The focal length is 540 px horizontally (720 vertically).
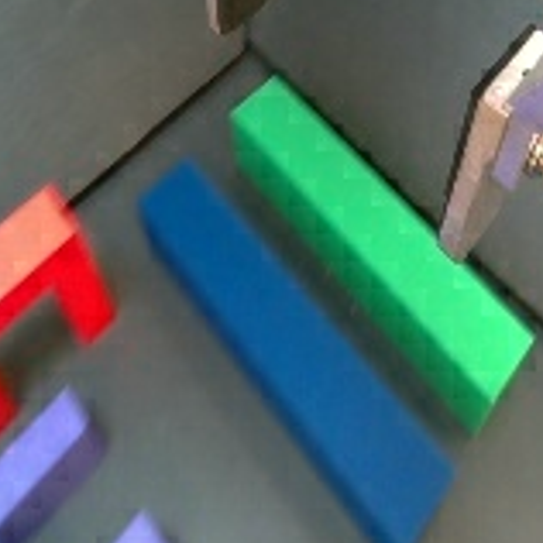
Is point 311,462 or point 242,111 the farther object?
point 242,111

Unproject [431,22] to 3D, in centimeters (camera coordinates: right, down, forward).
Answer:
(10.1, -11.9, 32.7)

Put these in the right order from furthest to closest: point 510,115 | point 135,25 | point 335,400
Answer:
point 135,25 → point 335,400 → point 510,115

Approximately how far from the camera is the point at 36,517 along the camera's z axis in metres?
0.272

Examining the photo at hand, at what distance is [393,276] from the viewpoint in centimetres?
28.5

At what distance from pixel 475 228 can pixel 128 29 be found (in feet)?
0.953

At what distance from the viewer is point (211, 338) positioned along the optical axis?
0.317 metres

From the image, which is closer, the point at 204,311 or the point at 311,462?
the point at 311,462

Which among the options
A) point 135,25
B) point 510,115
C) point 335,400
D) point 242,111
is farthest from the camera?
point 135,25

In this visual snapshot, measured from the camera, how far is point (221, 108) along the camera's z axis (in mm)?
391

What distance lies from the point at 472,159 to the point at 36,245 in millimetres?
216

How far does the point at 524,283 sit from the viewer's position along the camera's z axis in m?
0.304

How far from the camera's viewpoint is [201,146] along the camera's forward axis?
0.377 metres

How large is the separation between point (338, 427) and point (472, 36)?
0.640 ft

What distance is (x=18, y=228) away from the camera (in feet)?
0.889

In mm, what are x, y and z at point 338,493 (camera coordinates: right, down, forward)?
(33, 80, 267)

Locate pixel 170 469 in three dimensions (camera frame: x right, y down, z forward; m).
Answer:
(-0.052, 0.076, 0.289)

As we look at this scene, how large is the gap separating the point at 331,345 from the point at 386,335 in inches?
2.17

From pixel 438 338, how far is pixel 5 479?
0.211 meters

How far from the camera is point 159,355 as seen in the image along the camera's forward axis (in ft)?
1.033

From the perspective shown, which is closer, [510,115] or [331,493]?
[510,115]

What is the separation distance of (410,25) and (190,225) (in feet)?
0.559

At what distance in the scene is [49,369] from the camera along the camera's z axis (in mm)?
315
